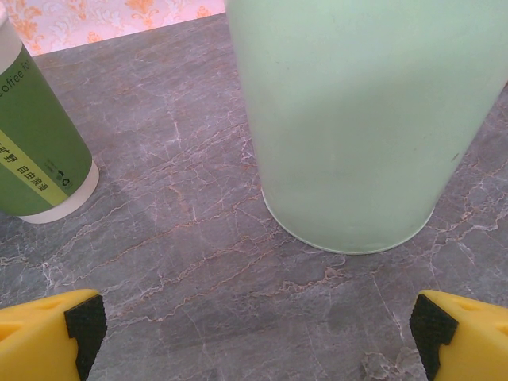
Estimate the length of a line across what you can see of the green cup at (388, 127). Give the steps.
Actual size ≈ 9.0 cm
Endpoints: (250, 127), (479, 127)
Size in pixels = 479 - 250 = 229 px
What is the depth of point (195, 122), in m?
0.251
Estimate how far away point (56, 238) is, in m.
0.197
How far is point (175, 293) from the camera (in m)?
0.165
